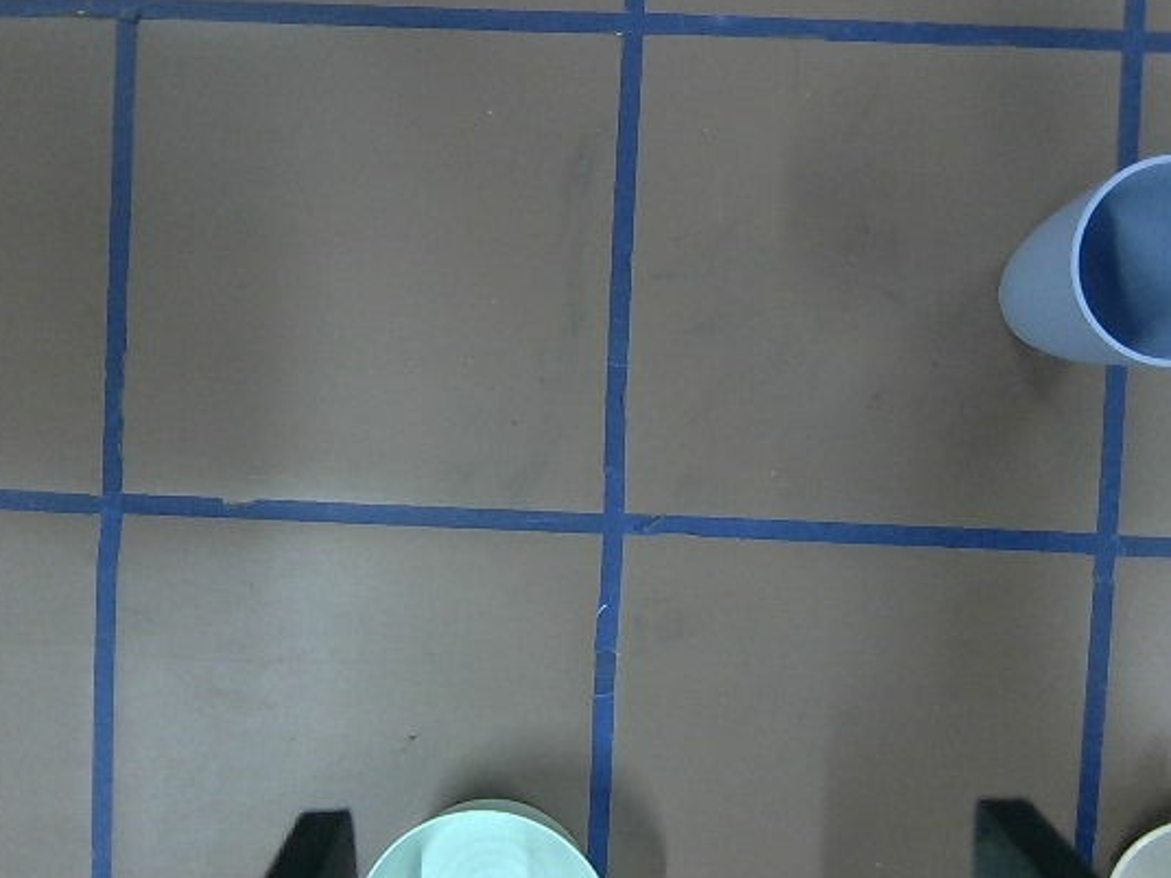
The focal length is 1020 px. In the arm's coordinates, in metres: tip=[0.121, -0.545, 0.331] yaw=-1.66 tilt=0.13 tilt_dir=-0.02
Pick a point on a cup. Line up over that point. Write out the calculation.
Cup: at (1154, 274)
Going straight down, the gripper lands at: (622, 597)
Error right in the picture ≈ 0.240 m
Error up in the picture ≈ 0.143 m
Picture right, in the arm's axes = (cos(yaw), sin(yaw)) = (cos(-1.66), sin(-1.66)) = (-0.089, -0.996)
Picture up, in the arm's axes = (-sin(yaw), cos(yaw)) = (0.996, -0.089)
Move = error right · picture right + error up · picture up = 0.240 · (-0.089, -0.996) + 0.143 · (0.996, -0.089) = (0.121, -0.252) m
Goal = tip + move = (0.121, -0.545) + (0.121, -0.252) = (0.242, -0.797) m
Length of the move = √(0.121² + (-0.252)²) = 0.280 m
Lined up before moving (within 0.02 m)? 0.280 ≥ 0.02, so no
